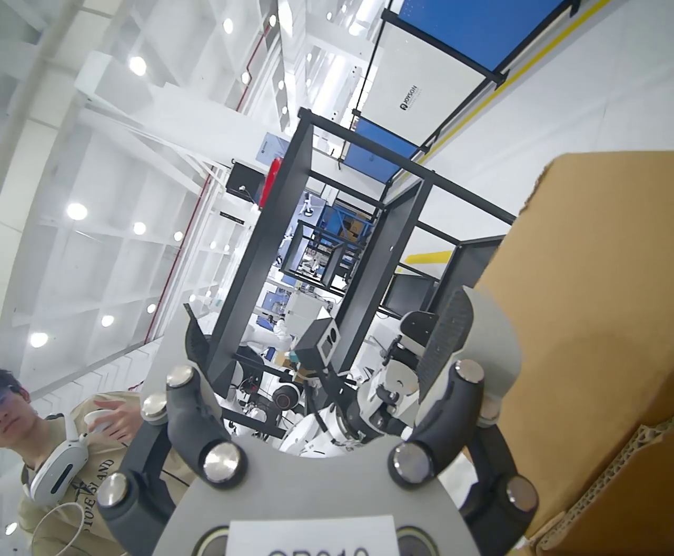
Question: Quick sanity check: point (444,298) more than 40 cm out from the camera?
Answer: Yep.

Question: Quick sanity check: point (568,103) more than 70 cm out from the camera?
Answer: Yep.

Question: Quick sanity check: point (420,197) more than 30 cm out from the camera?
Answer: Yep.

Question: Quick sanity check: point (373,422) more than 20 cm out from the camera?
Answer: Yep.

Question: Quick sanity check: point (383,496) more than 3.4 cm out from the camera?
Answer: Yep.

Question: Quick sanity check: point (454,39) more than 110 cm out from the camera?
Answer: Yep.

